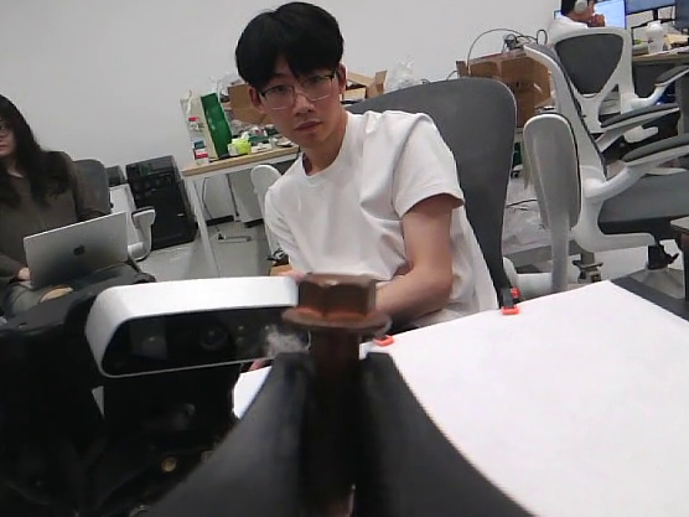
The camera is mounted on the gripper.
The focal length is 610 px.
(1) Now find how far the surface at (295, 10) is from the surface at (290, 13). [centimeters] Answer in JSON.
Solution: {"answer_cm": 0.8}
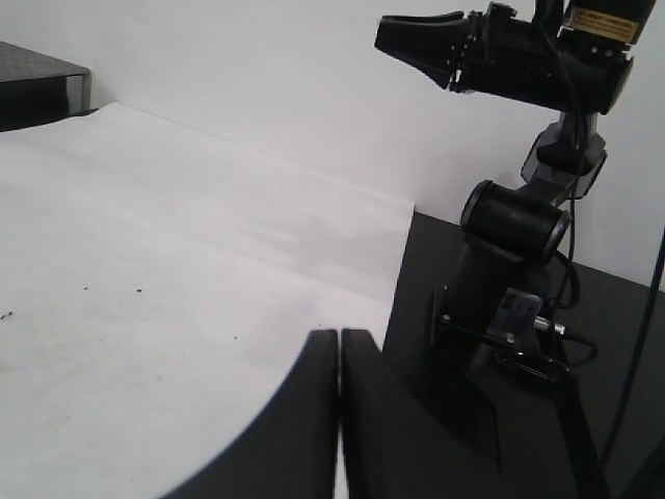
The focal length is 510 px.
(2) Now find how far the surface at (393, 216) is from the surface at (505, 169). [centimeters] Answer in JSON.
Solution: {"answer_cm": 19.8}
